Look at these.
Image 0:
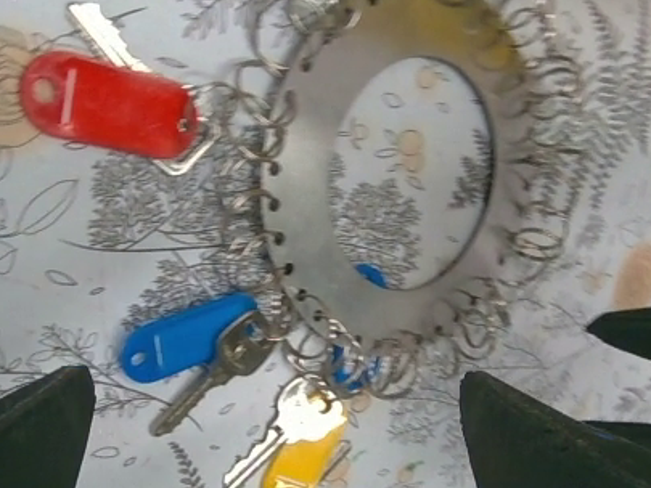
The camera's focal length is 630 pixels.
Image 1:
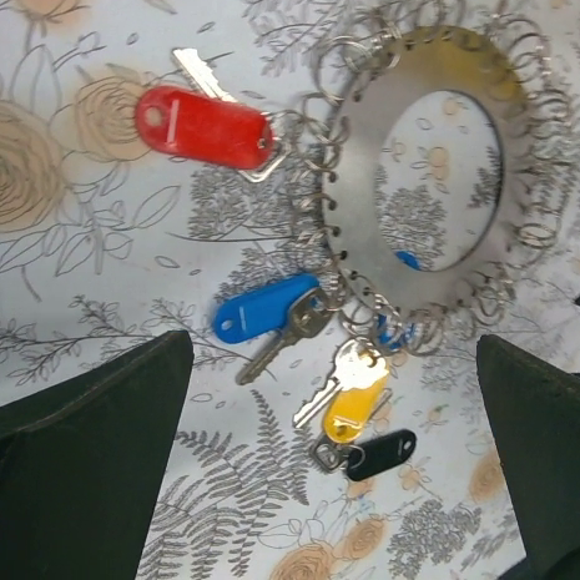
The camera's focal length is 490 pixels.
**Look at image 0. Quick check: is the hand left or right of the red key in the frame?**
right

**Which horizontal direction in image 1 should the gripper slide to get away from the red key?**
right

